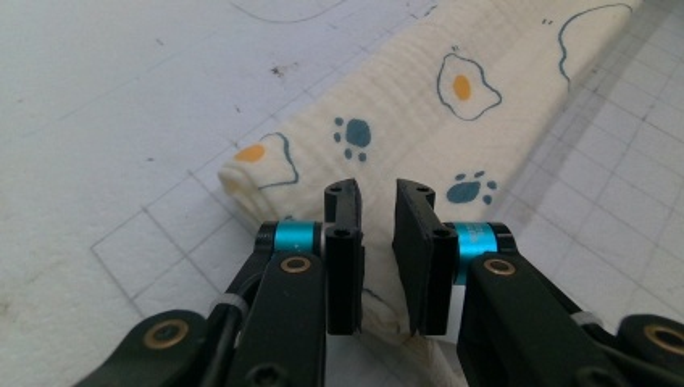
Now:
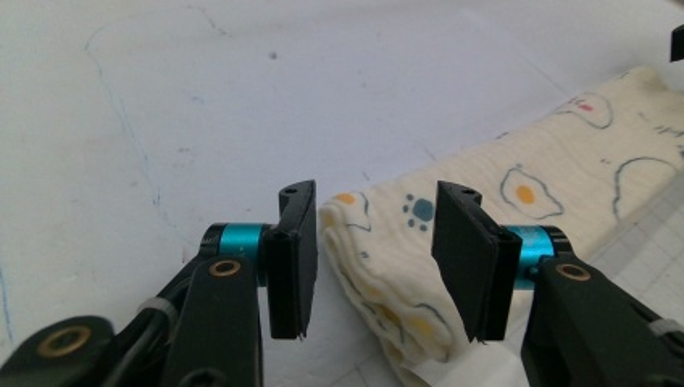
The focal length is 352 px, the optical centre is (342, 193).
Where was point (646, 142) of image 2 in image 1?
out of view
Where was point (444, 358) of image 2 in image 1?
moved
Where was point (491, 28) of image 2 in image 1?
out of view
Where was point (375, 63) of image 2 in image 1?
out of view
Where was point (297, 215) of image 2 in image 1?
on the gripper
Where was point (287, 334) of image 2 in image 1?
on the gripper
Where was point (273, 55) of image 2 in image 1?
out of view
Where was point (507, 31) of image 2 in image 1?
out of view
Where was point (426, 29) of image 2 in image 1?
out of view
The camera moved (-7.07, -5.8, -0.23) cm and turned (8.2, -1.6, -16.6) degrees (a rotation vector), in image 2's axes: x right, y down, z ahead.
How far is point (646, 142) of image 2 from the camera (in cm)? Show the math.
In image 1: out of view, so can't triangulate
Depth by eye ≈ 20.6 cm
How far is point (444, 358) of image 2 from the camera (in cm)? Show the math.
In image 1: it moved, so can't triangulate
Depth by eye ≈ 10.4 cm
